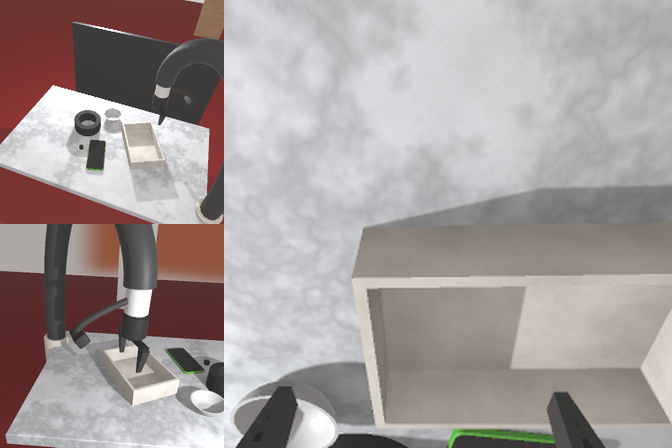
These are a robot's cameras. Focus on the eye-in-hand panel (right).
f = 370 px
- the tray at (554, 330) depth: 25.8 cm
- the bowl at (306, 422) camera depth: 29.3 cm
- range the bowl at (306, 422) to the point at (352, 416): 4.0 cm
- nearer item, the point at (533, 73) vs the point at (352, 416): the point at (533, 73)
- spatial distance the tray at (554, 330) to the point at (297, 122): 20.8 cm
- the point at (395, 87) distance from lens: 17.3 cm
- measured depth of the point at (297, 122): 17.6 cm
